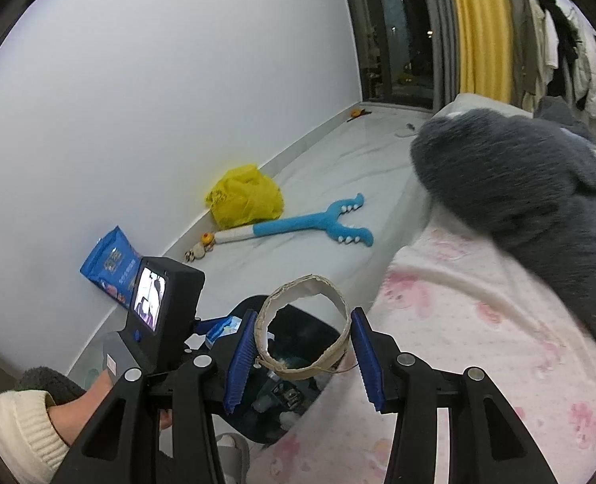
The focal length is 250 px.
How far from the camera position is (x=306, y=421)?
0.619 feet

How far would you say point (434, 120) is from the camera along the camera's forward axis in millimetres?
209

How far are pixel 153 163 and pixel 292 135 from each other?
85.1 centimetres

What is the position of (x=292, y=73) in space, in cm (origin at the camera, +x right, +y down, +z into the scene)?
(-4.0, -97.5, 117.6)

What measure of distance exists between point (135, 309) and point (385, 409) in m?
0.204

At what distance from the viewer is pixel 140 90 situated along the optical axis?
0.602m

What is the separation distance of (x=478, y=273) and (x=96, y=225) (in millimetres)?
980

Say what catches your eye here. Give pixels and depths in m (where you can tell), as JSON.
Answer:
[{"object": "small lit screen", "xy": [150, 299], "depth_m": 0.165}, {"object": "cream ribbed knit cuff", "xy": [22, 432]}]

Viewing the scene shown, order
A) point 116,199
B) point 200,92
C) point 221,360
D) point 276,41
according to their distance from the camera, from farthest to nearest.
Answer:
1. point 276,41
2. point 200,92
3. point 116,199
4. point 221,360

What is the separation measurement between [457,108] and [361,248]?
2.062 ft

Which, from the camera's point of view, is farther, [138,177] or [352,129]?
[352,129]

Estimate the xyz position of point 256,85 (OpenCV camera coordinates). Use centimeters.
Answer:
(-20.6, -77.4, 102.0)

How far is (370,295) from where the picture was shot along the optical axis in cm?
69.5

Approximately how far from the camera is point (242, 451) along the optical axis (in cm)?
41.8

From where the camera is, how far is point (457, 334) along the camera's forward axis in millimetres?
160

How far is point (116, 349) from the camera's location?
14.9 centimetres

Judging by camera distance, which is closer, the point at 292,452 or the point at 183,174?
the point at 292,452

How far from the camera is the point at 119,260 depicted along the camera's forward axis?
668 mm
